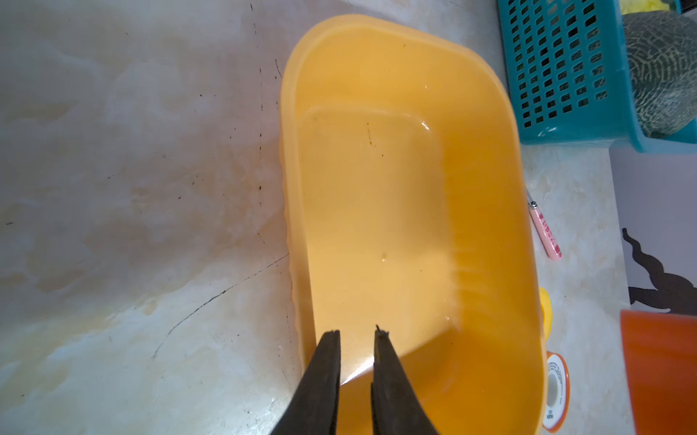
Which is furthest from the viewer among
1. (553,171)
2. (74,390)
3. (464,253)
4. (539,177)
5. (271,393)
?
(553,171)

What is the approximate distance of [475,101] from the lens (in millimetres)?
180

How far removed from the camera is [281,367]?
0.475 feet

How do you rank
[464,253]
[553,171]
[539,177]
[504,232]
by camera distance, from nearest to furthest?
1. [504,232]
2. [464,253]
3. [539,177]
4. [553,171]

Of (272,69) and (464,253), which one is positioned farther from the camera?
(464,253)

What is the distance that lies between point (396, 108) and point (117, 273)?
19.7cm

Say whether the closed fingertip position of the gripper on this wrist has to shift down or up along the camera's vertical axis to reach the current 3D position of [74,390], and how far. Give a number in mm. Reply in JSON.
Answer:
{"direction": "down", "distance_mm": 21}

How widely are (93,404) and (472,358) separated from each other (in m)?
0.239

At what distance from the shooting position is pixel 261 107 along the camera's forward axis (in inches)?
5.87

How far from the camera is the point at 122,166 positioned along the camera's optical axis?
0.116m

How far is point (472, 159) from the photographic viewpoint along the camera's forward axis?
201 millimetres

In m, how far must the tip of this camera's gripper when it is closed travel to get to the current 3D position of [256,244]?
0.079

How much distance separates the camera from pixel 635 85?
0.777 feet

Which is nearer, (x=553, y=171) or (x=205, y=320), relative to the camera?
(x=205, y=320)

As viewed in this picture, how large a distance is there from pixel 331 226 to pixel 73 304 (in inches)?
4.95

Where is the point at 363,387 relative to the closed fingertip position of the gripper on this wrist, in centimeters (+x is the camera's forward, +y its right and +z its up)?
(7.3, 0.9, -6.4)

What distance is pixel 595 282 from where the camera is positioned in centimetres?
38.0

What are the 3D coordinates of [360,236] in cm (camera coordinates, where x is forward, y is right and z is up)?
(17.6, 0.7, -1.7)

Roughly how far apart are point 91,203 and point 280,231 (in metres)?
0.086

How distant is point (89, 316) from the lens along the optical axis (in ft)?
0.350

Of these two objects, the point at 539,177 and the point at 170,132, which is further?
the point at 539,177

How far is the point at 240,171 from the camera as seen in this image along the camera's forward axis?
5.56 inches

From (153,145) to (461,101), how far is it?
0.653ft

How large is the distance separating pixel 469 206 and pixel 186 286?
0.207m

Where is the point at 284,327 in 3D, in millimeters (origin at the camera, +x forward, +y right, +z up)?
(147, -40, -66)

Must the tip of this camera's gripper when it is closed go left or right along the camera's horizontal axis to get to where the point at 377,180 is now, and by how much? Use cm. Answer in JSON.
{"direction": "right", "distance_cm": 2.1}

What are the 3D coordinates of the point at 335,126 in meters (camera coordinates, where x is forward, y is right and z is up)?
(0.173, -0.010, 0.056)
